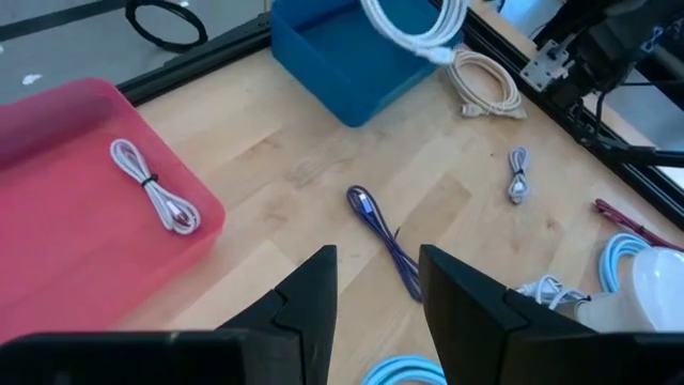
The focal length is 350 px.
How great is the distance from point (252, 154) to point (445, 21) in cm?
28.6

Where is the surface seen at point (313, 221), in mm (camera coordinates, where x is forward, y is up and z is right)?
(386, -29, -35)

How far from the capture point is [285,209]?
38.2 centimetres

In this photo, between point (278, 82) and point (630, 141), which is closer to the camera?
point (278, 82)

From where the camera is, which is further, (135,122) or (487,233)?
(487,233)

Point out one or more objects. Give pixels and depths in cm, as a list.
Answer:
- pink tray (64, 214): 30.9 cm

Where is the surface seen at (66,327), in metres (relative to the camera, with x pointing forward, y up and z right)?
(0.273, -0.105, -0.222)

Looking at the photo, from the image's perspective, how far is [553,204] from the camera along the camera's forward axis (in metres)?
0.526

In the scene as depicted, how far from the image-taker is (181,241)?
1.085 ft

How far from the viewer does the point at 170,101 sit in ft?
1.301

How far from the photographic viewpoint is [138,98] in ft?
1.241

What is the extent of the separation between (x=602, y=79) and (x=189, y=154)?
641 mm

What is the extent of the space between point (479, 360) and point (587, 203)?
2.000 ft

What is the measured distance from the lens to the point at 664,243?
55.5 centimetres

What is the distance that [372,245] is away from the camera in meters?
0.396

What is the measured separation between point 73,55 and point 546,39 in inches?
64.16

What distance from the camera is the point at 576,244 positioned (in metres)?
0.504

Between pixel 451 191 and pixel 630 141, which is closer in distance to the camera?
pixel 451 191
